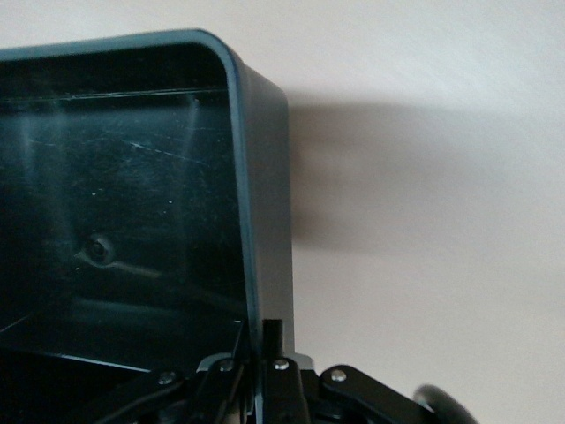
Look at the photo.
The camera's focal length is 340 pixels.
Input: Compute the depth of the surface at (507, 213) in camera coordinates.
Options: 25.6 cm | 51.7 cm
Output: 25.6 cm
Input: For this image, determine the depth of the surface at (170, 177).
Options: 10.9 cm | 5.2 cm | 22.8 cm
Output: 22.8 cm
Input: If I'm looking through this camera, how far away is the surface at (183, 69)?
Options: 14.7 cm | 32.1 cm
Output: 14.7 cm
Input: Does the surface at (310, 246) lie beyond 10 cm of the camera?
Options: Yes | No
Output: Yes
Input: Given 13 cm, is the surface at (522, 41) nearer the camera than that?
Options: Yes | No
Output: No
